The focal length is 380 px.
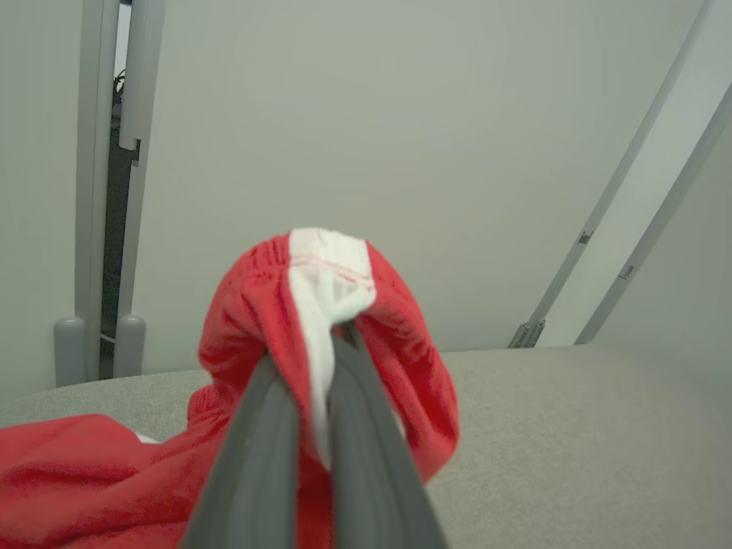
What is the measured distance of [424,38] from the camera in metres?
0.558

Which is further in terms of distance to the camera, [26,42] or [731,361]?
[731,361]

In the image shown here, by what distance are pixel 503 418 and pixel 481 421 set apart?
0.032 metres

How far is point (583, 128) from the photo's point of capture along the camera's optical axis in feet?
2.828

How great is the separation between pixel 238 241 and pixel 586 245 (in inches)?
30.68

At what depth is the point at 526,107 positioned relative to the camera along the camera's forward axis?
749 millimetres

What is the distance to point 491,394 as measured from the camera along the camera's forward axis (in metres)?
0.433

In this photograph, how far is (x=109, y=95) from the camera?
381mm

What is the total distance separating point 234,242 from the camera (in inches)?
21.85

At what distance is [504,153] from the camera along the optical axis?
0.782 metres

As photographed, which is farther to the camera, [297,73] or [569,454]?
[297,73]

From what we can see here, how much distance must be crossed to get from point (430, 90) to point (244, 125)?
31.2 cm

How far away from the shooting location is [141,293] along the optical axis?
1.682 feet

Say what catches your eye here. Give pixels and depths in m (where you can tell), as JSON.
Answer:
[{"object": "seat", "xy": [595, 426], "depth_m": 0.439}, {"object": "red garment", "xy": [248, 305]}]

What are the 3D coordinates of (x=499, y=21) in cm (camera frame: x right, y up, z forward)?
(21.5, 40.8, 61.5)

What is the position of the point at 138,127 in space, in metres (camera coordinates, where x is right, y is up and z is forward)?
(-0.271, 0.176, 0.410)

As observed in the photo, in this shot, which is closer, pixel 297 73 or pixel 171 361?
pixel 297 73

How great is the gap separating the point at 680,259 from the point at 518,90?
1.585ft
